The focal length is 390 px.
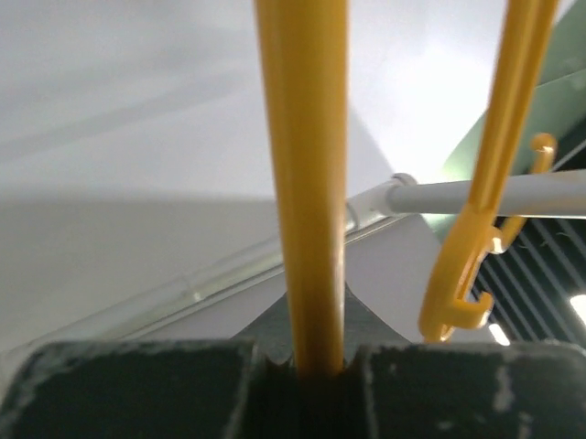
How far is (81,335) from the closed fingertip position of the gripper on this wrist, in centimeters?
19.8

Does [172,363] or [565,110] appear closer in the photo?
[172,363]

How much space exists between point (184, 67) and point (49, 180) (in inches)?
6.48

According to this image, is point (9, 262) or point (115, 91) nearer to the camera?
point (115, 91)

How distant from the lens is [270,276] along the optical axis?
93.3 centimetres

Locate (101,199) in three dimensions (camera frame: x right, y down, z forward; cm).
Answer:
(-20.2, -2.1, 43.2)

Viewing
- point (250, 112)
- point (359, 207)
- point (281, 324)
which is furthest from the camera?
point (250, 112)

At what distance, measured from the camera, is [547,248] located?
2.345 metres

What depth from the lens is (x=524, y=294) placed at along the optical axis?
2562mm

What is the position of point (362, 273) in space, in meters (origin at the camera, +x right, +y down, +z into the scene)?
(0.173, 0.132, 0.963)

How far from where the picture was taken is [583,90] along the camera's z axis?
59.40 inches

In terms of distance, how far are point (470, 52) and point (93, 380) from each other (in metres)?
0.620

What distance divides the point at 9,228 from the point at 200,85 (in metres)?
0.240

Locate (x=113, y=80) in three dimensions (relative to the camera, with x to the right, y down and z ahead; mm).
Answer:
(-137, -108, 313)

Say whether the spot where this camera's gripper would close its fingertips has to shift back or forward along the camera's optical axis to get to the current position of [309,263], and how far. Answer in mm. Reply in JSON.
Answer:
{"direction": "back", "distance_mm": 93}

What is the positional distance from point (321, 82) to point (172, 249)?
0.610 m

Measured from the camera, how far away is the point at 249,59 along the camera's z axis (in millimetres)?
359

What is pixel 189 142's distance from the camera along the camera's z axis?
41.8 cm

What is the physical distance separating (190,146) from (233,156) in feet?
0.217

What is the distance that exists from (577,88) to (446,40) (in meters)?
1.408

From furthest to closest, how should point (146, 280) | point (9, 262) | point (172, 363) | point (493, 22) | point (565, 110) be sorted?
1. point (565, 110)
2. point (146, 280)
3. point (493, 22)
4. point (9, 262)
5. point (172, 363)

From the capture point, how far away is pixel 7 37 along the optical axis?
25.3cm

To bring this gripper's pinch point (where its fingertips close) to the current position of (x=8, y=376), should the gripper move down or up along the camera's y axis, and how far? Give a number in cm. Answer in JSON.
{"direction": "down", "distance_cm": 7.7}

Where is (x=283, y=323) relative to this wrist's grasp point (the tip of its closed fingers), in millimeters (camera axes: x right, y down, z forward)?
(-12, 5, -62)

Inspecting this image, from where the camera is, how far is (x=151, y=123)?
371 mm

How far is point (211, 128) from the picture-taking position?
41.5 cm

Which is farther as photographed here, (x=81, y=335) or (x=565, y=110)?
(x=565, y=110)
